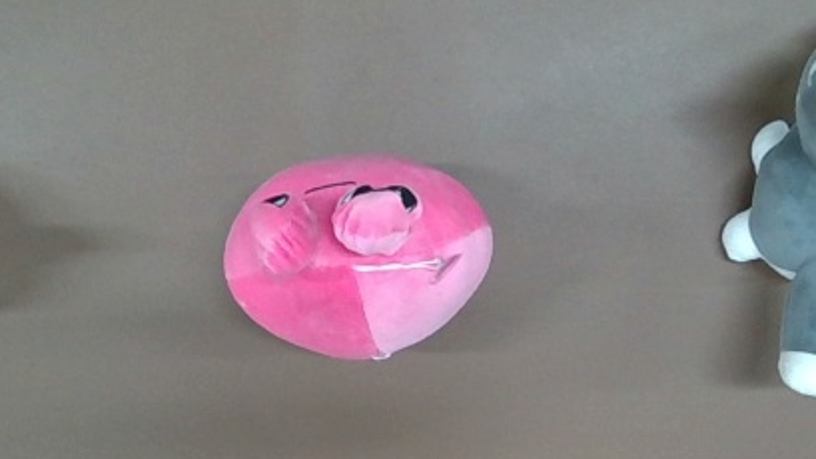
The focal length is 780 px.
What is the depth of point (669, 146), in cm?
61.5
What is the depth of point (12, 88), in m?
0.617
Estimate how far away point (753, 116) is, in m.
0.609
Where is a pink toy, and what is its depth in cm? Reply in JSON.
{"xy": [358, 254], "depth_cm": 48.1}
